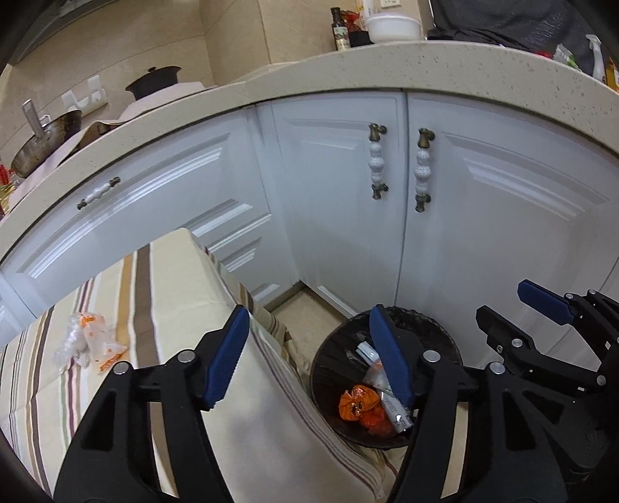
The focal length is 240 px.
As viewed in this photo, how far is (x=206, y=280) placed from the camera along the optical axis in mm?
255

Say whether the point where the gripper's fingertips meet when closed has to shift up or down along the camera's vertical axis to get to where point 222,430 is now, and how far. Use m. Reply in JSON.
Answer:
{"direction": "down", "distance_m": 0.091}

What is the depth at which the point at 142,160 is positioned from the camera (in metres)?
0.390

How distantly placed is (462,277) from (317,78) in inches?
15.23

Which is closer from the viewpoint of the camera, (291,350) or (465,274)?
(465,274)

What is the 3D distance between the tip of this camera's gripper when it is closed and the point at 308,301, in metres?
0.819

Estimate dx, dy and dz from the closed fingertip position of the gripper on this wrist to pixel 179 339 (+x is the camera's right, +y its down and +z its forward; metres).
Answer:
(-0.124, 0.050, 0.059)

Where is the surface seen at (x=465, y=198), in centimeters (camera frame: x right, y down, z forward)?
(20.4, -6.8, 26.2)

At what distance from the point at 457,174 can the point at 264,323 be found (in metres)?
0.500

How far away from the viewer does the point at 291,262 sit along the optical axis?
83.1 centimetres

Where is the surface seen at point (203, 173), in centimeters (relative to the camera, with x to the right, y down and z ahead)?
(-25.4, -18.1, 50.3)

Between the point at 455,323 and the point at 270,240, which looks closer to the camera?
the point at 455,323

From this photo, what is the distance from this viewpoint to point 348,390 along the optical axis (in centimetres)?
39.1

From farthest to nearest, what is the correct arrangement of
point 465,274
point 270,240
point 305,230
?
point 270,240 > point 305,230 > point 465,274

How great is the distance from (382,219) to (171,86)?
734 mm

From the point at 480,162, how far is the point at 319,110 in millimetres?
282

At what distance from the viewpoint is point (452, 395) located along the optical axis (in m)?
0.054

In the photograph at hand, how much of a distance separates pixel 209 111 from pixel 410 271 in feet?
1.746

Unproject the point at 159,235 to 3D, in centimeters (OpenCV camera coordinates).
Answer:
(-36.0, -3.4, 48.7)

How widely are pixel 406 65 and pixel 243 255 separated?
621mm

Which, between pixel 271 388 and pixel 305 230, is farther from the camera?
pixel 305 230

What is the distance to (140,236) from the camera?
1.485ft

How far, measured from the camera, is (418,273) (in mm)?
405

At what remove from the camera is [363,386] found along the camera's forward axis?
383 mm

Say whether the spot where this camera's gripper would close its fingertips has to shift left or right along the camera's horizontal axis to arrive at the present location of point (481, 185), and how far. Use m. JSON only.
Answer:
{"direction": "right", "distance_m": 0.212}

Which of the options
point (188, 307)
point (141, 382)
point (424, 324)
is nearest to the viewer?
point (141, 382)

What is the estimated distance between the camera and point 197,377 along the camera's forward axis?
0.222 ft
